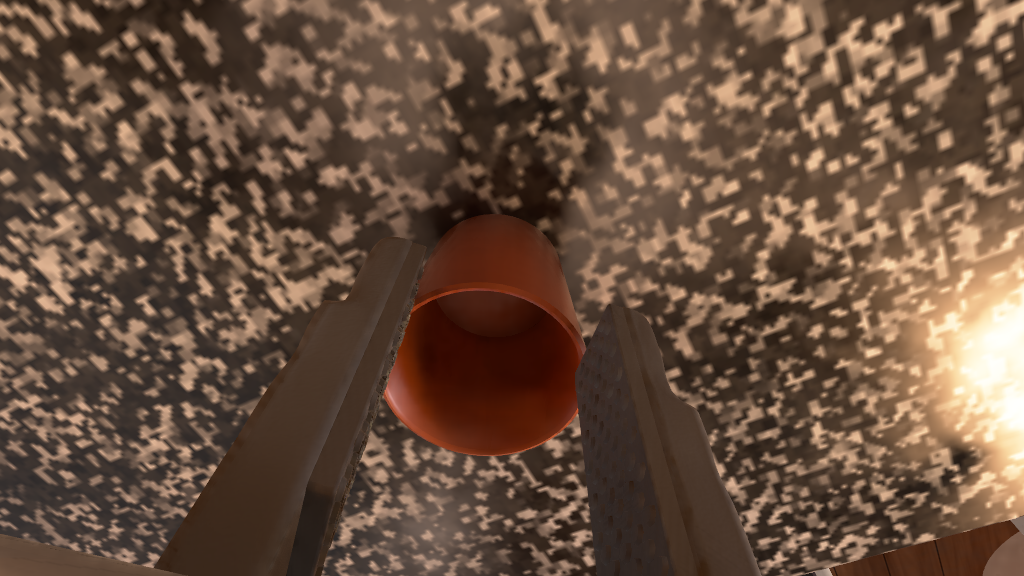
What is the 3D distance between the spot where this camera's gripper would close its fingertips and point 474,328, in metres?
0.064

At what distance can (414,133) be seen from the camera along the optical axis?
0.605ft

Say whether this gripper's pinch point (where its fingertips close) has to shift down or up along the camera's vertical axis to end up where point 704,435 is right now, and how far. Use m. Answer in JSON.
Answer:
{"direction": "down", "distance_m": 0.024}

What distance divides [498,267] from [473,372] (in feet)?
0.177

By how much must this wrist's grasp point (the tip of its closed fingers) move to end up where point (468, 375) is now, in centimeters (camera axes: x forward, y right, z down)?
(4.4, -1.3, 2.8)

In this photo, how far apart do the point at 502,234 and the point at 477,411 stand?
0.054 meters

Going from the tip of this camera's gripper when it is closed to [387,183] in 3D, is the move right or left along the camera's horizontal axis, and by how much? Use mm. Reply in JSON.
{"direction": "left", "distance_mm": 39}

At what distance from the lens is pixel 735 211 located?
193 mm

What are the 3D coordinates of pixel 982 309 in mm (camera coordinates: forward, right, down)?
(208, 167, 8)

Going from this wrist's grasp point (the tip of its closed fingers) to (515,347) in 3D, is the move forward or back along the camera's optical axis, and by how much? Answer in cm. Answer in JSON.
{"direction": "forward", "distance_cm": 5.6}

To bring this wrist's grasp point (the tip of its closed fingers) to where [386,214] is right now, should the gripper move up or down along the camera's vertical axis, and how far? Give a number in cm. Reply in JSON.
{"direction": "up", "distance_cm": 2.6}

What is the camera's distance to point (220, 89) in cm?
18.0

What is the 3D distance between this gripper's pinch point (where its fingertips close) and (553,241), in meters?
0.059

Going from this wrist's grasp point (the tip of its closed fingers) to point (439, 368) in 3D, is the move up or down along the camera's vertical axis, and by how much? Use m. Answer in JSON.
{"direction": "down", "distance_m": 0.025}

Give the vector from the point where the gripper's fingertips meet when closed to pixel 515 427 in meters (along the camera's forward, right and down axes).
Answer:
(0.025, 0.002, 0.040)

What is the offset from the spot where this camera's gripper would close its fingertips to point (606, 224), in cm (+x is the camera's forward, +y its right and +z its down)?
(5.1, 3.3, -2.2)

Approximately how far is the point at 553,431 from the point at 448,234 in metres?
0.071

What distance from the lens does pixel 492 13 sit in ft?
0.550

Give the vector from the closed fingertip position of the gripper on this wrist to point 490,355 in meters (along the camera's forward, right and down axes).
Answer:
(0.054, -0.006, 0.022)

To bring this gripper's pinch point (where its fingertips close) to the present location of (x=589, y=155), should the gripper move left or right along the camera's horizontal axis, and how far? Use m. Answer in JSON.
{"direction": "right", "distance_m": 0.026}
